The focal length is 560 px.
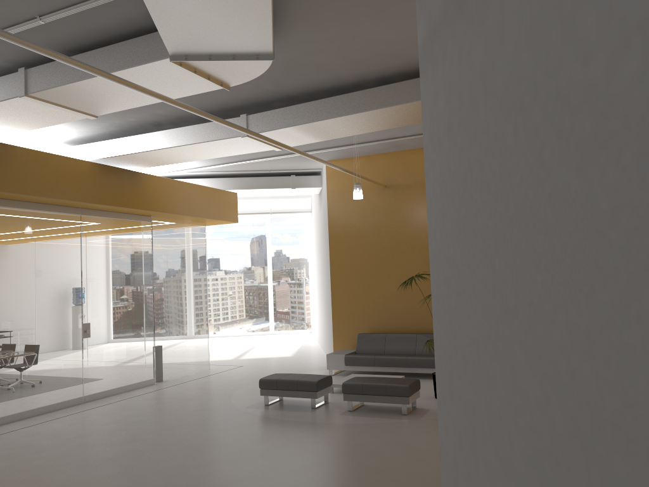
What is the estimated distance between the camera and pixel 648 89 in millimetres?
1712

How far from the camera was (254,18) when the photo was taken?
4.72 m

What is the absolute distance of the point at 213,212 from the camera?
40.0 ft

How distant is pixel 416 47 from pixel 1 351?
711 cm

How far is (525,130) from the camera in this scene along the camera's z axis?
256cm

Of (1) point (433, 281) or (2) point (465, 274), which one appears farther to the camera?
(1) point (433, 281)

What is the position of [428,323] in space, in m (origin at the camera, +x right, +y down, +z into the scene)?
(2.08, 1.60, 11.30)

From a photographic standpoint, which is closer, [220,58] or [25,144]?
[220,58]

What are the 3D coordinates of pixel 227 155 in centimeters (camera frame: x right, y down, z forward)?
(-161, -147, 938)

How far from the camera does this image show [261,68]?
584 centimetres

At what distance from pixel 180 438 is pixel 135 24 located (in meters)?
4.81

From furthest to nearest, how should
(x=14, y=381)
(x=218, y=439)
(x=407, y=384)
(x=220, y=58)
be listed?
(x=14, y=381) > (x=407, y=384) > (x=218, y=439) > (x=220, y=58)

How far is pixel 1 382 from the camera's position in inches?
320

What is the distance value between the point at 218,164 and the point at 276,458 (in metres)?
7.66

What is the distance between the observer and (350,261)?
39.6 feet

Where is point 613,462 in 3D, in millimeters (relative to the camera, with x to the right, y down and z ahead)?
(1009, 766, 1965)

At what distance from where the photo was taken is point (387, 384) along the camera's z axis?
307 inches

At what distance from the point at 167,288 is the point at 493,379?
933 centimetres

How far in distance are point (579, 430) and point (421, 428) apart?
5073 mm

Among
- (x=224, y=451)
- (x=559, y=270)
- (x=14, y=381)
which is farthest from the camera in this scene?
(x=14, y=381)

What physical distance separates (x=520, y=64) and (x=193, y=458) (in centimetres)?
532

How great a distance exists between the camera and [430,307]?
11291mm
